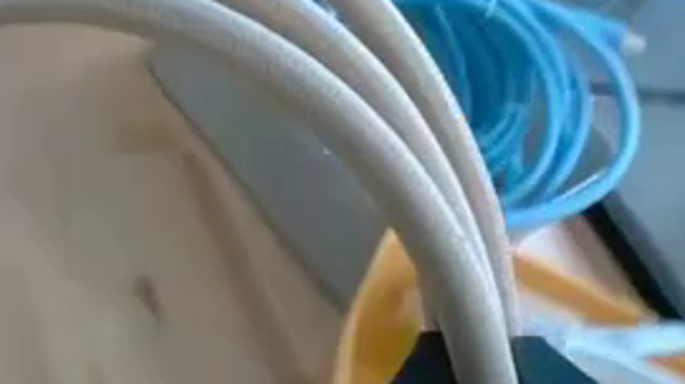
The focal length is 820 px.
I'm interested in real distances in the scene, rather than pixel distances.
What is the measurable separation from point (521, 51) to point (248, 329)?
0.17 meters

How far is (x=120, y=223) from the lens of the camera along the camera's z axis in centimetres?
32.8

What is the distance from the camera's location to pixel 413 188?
0.278 feet

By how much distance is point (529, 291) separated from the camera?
300 millimetres

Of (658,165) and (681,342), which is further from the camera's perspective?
(658,165)

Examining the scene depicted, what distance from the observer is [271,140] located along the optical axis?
1.152 feet

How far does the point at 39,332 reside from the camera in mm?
283

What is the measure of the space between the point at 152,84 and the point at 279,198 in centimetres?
8.5

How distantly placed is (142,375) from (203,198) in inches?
3.62

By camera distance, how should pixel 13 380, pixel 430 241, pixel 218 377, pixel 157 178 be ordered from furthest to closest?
pixel 157 178 > pixel 218 377 > pixel 13 380 > pixel 430 241

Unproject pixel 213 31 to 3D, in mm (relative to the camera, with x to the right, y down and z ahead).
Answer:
(-13, -16, 85)

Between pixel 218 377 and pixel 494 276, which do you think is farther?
pixel 218 377

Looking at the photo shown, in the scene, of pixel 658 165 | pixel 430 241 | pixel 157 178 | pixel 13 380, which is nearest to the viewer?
pixel 430 241

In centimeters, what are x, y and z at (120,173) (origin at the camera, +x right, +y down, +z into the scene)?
(-8.9, -0.7, 34.6)

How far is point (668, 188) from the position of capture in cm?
249.5

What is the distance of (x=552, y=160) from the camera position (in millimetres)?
343

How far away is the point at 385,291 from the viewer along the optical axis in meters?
0.28

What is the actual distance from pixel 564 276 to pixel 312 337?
0.10m

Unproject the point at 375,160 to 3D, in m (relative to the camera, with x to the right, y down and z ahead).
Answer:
(0.004, -0.003, 0.084)

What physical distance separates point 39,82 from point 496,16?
0.20m

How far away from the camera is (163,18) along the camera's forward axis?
0.282ft

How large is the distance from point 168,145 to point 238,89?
4.1cm

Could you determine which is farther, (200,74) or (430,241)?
(200,74)
